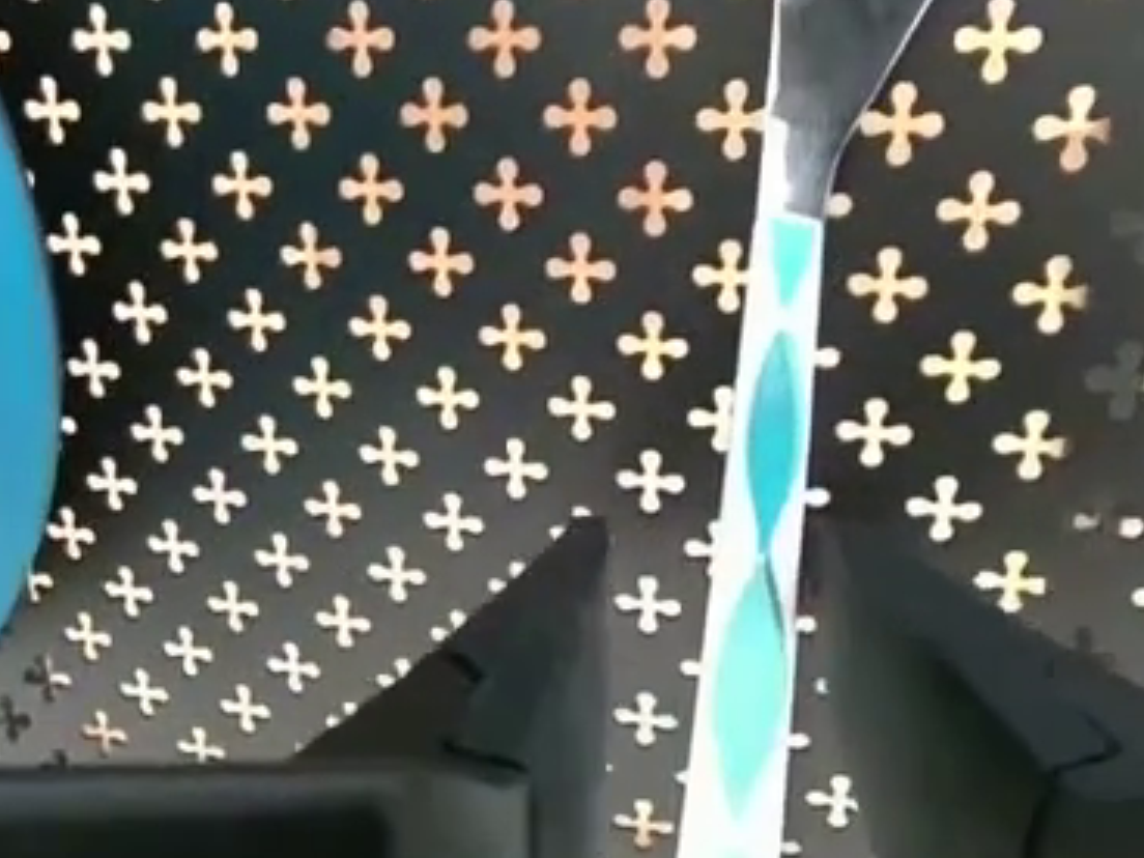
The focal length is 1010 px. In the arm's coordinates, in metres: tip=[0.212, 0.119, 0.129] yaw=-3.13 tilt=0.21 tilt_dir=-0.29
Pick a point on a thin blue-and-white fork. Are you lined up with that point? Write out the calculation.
Thin blue-and-white fork: at (766, 396)
Spot straight below the gripper: (707, 551)
Gap right in the picture ≈ 0.005 m
Gap up in the picture ≈ 0.018 m
Picture right, in the arm's axes = (cos(yaw), sin(yaw)) = (cos(-3.13), sin(-3.13)) = (-1.000, -0.012)
Picture up, in the arm's axes = (-sin(yaw), cos(yaw)) = (0.012, -1.000)
Move = gap right × picture right + gap up × picture up = 0.005 × (-1.000, -0.012) + 0.018 × (0.012, -1.000) = (-0.005, -0.018) m
New position = tip + move = (0.212, 0.119) + (-0.005, -0.018) = (0.207, 0.101) m
Length of the move = √((-0.005)² + (-0.018)²) = 0.019 m
Lined up (within 0.02 m)? 0.019 < 0.02, so yes
